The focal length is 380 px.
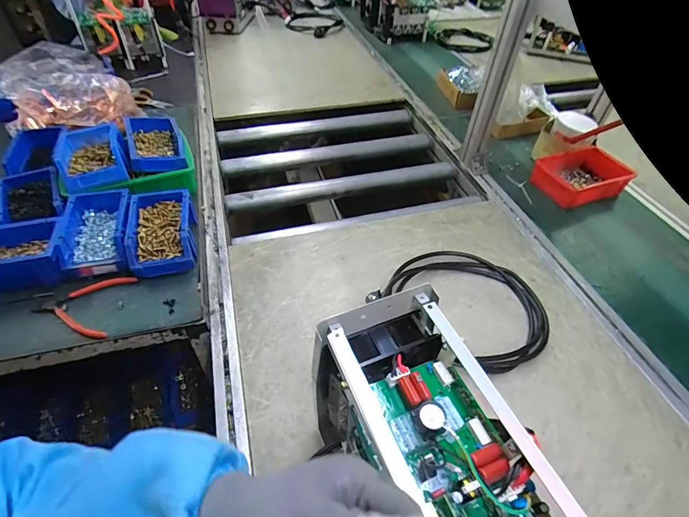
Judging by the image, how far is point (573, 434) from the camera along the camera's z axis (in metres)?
0.533

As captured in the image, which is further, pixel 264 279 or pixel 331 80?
pixel 331 80

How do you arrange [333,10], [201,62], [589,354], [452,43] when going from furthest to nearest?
1. [333,10]
2. [452,43]
3. [201,62]
4. [589,354]

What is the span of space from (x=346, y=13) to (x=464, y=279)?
67.33 inches

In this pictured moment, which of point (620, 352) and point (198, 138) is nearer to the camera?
point (620, 352)

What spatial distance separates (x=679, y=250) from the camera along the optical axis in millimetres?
811

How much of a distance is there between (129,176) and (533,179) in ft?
2.945

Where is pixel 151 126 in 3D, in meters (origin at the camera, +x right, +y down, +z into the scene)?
(-0.425, -0.291, 0.841)

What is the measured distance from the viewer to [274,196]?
0.911 m

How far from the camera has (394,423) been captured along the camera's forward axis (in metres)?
0.343

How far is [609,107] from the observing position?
0.971 m

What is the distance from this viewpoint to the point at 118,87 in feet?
3.241

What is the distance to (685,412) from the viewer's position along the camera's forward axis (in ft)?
1.847

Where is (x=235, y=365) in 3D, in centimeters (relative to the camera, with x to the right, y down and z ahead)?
(-16.9, 16.5, 59.2)

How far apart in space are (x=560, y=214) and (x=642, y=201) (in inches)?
8.59

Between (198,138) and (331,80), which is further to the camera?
(331,80)

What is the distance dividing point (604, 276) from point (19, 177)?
1155mm

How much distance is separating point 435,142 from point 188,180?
684 mm

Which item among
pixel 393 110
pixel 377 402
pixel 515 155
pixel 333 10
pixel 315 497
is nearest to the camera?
pixel 315 497

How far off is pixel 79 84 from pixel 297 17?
1168 millimetres

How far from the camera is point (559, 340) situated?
628 mm

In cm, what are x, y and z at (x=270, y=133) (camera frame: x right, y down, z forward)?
(-22.1, -37.3, 114.4)

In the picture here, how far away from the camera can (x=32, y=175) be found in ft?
2.483
